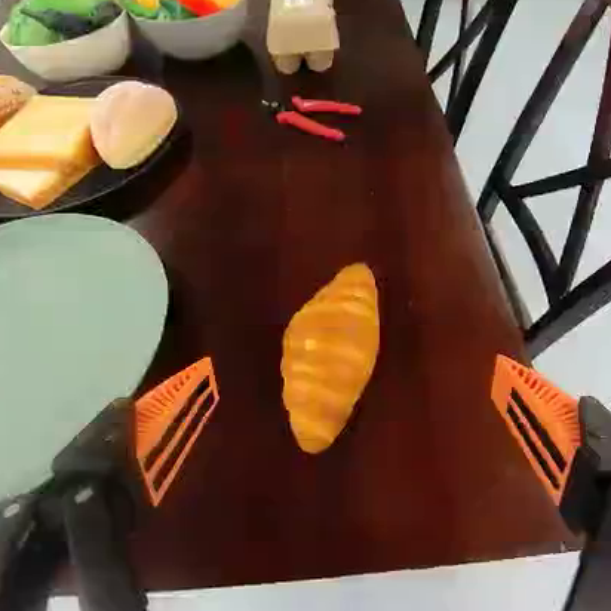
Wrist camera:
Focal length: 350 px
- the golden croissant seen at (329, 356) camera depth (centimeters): 23
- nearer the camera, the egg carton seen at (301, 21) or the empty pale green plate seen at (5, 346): empty pale green plate
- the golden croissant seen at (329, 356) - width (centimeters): 6
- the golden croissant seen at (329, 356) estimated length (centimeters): 11
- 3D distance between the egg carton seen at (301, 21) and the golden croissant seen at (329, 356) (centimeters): 44
